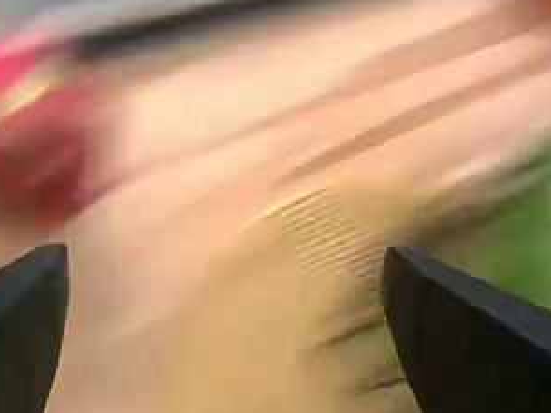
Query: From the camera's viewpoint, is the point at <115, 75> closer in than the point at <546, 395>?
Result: No
